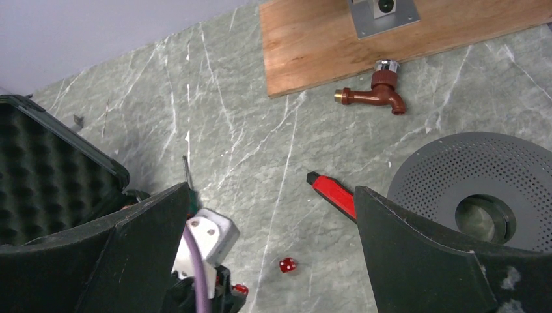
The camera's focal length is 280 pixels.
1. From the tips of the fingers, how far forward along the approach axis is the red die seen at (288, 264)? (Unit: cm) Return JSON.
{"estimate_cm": 5.6}
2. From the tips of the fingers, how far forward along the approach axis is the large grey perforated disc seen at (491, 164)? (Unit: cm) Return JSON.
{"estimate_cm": 11.3}
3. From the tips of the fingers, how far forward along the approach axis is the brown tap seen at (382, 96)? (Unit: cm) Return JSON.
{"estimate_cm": 25.9}
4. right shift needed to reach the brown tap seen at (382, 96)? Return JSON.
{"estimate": true}
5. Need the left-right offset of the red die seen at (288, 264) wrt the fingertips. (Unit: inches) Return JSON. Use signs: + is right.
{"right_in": 0.6}
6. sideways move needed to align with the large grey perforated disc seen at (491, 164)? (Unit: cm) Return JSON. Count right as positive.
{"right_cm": 24.1}
